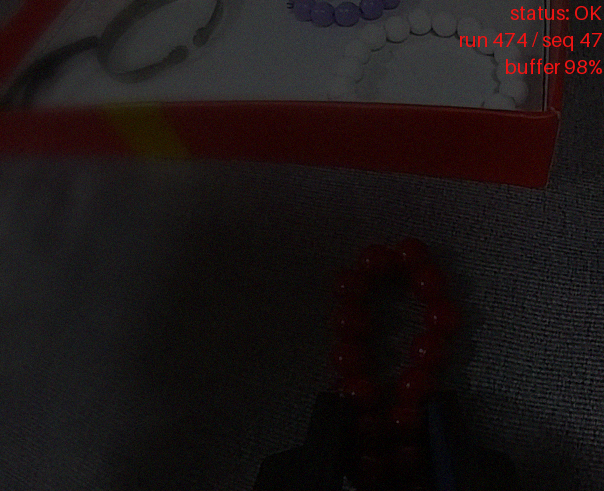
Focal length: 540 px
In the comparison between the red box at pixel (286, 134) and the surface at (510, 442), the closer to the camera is the surface at (510, 442).
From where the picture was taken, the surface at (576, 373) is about 11.6 centimetres away.
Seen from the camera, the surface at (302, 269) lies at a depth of 15.0 centimetres.
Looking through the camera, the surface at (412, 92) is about 17.1 centimetres away.
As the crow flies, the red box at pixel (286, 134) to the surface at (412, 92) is 4.7 centimetres.
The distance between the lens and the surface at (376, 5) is 19.1 centimetres.
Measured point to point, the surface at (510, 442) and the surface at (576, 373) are 2.4 centimetres apart.
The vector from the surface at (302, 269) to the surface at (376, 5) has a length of 11.1 centimetres.
